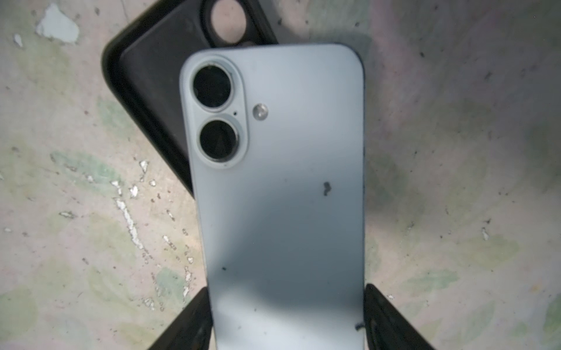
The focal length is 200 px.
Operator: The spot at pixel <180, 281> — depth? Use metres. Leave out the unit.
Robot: 0.133
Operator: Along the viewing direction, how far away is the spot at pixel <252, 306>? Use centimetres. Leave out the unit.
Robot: 9.7
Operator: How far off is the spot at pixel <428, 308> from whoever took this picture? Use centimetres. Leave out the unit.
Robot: 16.0
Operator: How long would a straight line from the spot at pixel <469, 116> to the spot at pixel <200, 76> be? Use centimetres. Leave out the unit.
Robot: 14.3
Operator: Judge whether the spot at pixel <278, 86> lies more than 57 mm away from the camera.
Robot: yes
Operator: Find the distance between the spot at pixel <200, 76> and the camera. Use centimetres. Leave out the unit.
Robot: 7.5
